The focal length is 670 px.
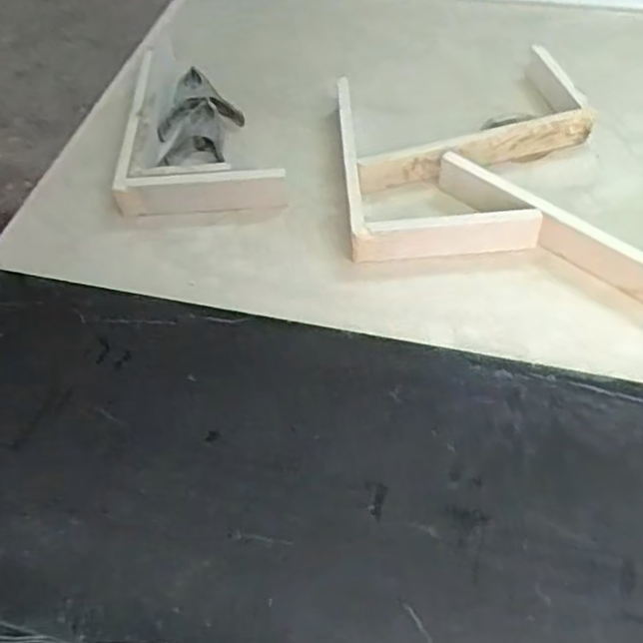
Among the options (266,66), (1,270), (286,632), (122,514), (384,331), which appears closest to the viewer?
(286,632)

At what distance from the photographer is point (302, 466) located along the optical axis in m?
0.647

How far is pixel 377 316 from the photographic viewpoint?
747 millimetres

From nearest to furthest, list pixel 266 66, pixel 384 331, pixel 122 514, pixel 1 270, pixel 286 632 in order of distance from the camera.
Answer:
pixel 286 632 → pixel 122 514 → pixel 384 331 → pixel 1 270 → pixel 266 66

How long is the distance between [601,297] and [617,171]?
0.217m

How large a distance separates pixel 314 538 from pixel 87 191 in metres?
0.578

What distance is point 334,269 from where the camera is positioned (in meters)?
0.798

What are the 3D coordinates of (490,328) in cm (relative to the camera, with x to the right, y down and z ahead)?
(18.4, 0.8, 73.1)

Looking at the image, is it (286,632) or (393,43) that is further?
(393,43)

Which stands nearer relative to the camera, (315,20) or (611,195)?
(611,195)

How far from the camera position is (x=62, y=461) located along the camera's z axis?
66.4 cm

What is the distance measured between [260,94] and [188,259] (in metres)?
0.359

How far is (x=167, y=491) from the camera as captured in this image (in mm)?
634

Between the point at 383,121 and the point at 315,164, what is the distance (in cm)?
11.9

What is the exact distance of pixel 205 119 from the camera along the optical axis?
985 mm

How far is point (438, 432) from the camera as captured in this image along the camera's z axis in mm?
658

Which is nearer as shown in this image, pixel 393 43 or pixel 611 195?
pixel 611 195

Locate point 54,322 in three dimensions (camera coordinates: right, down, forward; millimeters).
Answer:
(-309, 2, 775)

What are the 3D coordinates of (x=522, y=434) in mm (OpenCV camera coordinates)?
(194, 109, 648)

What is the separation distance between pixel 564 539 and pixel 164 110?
2.522ft

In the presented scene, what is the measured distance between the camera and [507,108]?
0.935m

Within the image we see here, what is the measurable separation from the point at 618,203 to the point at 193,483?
0.600 meters

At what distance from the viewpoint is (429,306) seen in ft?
2.468
